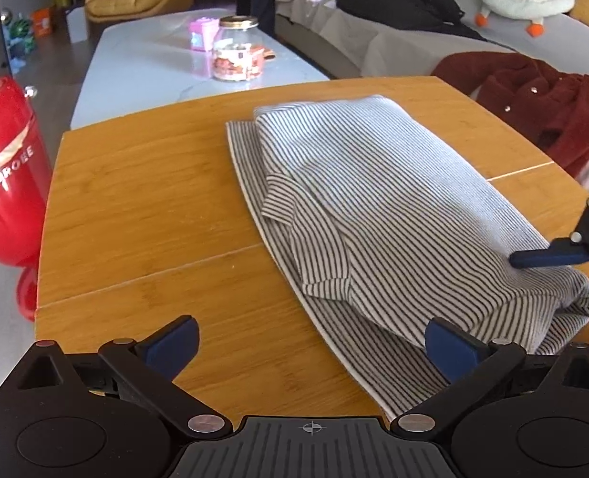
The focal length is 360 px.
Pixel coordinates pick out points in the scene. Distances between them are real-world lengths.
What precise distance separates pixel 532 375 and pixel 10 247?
2.565 feet

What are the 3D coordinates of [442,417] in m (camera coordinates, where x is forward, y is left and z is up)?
(0.060, -0.029, -0.036)

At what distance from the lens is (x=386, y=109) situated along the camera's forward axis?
341 millimetres

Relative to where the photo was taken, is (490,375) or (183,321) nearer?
(490,375)

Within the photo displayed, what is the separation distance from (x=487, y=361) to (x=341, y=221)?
16.4 centimetres

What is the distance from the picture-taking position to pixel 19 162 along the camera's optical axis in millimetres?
466

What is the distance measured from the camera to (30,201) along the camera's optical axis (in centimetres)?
52.8

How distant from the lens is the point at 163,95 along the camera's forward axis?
697 millimetres

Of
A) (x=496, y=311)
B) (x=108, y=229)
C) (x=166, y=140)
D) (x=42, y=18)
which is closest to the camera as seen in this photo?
(x=496, y=311)

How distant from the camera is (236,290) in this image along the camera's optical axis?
231mm

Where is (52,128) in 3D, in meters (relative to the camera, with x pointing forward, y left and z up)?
(1.429, 1.223, 0.544)

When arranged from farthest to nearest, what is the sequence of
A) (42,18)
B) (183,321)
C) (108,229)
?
(42,18) > (108,229) > (183,321)

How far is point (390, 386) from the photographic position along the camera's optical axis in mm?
182

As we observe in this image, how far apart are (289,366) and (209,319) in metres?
0.058

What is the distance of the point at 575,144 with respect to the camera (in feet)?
1.932

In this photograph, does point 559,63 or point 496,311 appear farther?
point 559,63

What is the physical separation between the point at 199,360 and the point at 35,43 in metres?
4.402

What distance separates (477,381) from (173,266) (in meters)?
0.213

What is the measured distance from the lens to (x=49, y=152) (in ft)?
4.255

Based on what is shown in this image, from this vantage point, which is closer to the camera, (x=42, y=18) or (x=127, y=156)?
(x=127, y=156)

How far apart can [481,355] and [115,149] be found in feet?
1.221

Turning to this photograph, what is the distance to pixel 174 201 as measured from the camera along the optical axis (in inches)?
11.30

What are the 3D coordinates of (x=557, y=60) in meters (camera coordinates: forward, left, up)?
(1.033, -1.072, 0.736)
